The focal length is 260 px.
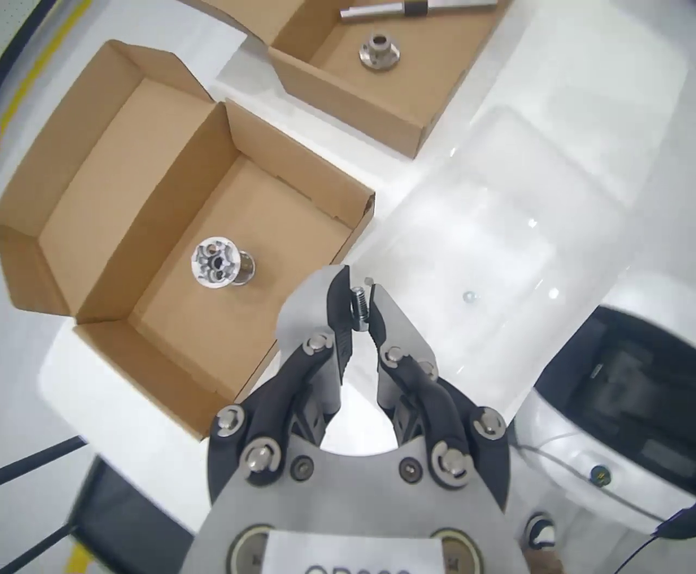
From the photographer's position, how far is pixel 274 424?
68 millimetres

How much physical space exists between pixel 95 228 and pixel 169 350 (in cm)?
20.4

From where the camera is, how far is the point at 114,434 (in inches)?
13.51

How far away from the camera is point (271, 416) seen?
0.070 m

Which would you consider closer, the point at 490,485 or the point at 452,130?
the point at 490,485

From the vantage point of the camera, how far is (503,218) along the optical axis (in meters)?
0.330

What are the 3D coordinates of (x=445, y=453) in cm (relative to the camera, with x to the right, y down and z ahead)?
(2.4, 3.9, 6.1)

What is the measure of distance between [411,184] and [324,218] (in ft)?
0.403

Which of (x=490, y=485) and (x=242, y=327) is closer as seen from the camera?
(x=490, y=485)

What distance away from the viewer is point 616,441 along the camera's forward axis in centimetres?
50.1

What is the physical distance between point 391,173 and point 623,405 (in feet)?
2.398

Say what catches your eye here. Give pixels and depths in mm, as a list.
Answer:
- small threaded bolt (360, 309): 128 mm

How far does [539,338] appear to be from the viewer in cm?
31.7

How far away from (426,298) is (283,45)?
36.0cm

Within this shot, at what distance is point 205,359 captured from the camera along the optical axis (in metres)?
0.343

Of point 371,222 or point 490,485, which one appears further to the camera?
point 371,222

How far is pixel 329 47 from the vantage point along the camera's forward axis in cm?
35.4

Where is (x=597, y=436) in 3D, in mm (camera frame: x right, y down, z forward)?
(543, 315, 509)
